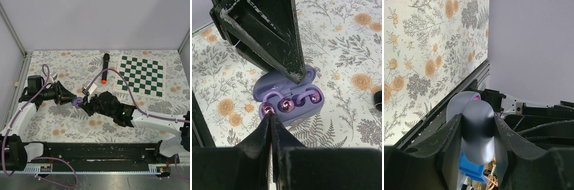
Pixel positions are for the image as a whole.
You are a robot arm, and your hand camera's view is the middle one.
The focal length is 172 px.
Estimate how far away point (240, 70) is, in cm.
42.5
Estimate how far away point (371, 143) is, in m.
0.315
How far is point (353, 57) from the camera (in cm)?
39.2
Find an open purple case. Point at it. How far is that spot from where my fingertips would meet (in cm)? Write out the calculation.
Where the fingertips would meet: pixel (271, 117), depth: about 14.9 cm
Open purple case: pixel (287, 95), depth: about 15.7 cm
Forward = object depth - fingertip depth = 15.7 - 14.9 = 0.8 cm
Right of the fingertips: about 1.4 cm
Down from the fingertips: about -2.0 cm
Distance = sqrt(forward^2 + right^2 + down^2) = sqrt(0.8^2 + 1.4^2 + (-2.0)^2) = 2.6 cm
